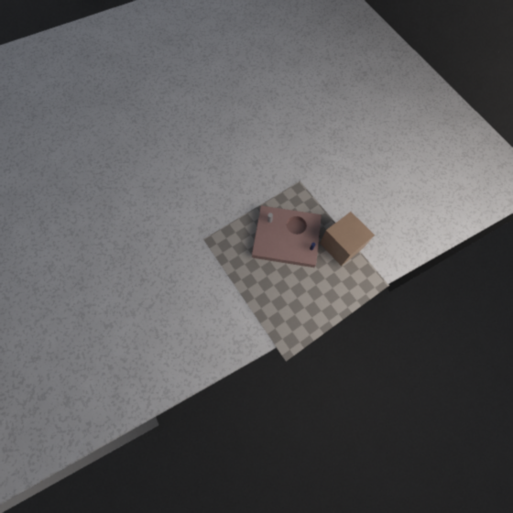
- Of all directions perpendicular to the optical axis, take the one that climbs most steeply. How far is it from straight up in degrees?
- roughly 70°
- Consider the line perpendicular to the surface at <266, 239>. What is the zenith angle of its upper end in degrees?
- roughly 0°
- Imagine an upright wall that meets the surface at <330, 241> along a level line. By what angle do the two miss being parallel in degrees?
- roughly 1°
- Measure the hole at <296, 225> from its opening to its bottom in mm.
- roughly 13 millimeters
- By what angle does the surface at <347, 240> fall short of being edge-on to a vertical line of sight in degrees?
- roughly 90°
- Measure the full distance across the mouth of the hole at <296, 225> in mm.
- roughly 37 millimeters
